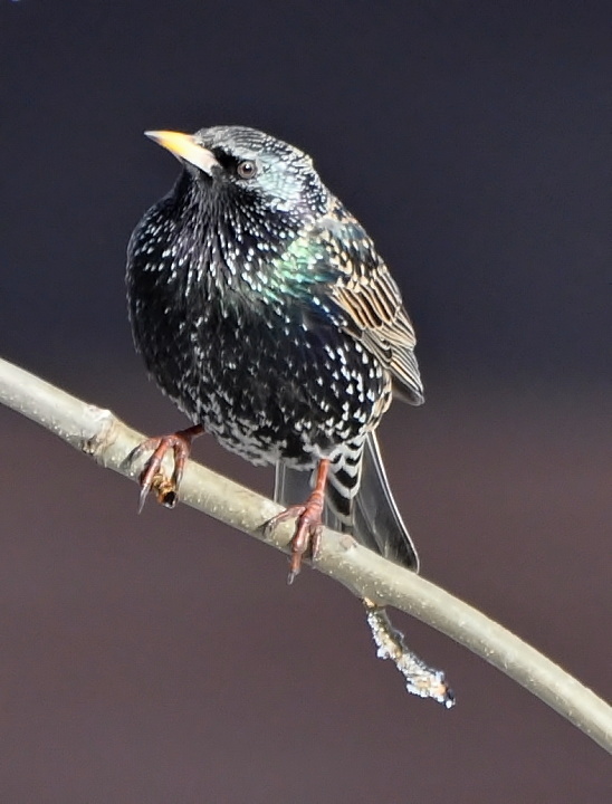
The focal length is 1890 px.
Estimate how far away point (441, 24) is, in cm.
68.7
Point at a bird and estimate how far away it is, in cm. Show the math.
Position in the image: (274, 333)
Endpoints: (197, 132), (408, 567)
Apparent span = sqrt((408 - 197)**2 + (567 - 132)**2) = 483 px
Actual span ~ 16.0 cm
Depth = focal length * actual span / apparent span = 1890 * 16.0 / 483 = 62.6 cm
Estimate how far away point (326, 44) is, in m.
0.679
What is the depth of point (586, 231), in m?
0.742
